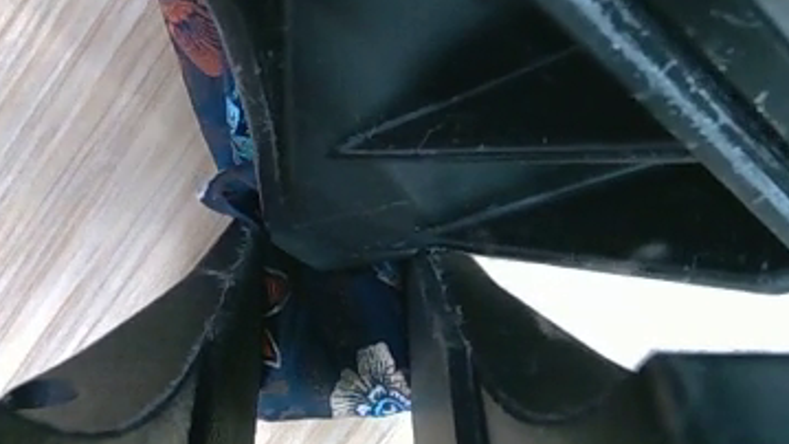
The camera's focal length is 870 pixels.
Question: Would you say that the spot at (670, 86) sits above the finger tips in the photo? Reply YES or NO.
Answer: YES.

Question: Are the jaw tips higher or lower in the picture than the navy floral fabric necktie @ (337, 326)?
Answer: Higher.

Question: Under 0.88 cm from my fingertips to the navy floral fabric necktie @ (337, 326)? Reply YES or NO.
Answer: NO.

